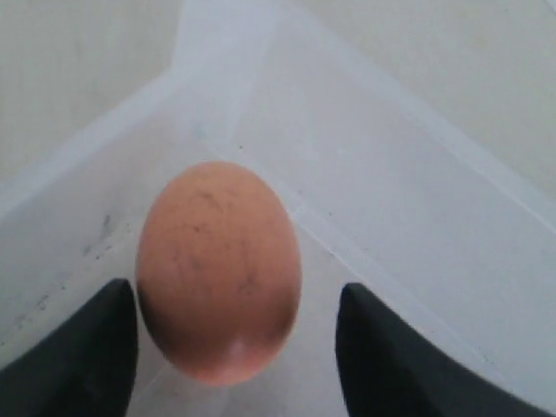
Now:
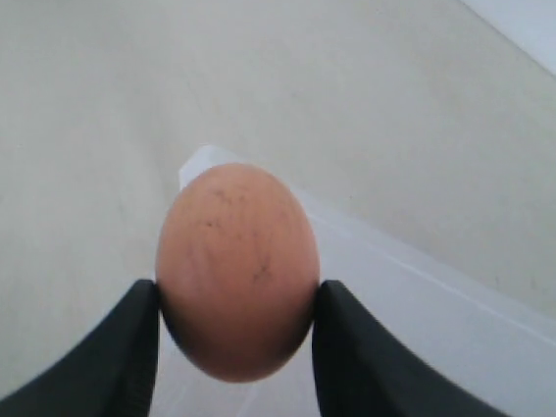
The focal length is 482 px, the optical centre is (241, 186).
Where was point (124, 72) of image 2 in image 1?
out of view
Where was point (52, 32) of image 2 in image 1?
out of view
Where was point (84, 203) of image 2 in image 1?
[49, 8]
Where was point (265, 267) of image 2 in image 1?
moved
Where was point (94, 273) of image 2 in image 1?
[46, 93]
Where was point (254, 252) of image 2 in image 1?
moved
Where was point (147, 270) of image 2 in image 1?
[118, 110]
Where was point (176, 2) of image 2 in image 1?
out of view
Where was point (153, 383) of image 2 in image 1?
on the gripper
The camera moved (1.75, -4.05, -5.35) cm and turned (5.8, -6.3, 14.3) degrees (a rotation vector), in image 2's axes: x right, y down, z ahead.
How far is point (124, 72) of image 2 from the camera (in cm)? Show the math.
Match in image 1: out of view, so can't triangulate
Depth ≈ 32.7 cm
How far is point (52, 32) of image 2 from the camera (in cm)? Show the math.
Match in image 1: out of view, so can't triangulate
Depth ≈ 34.9 cm
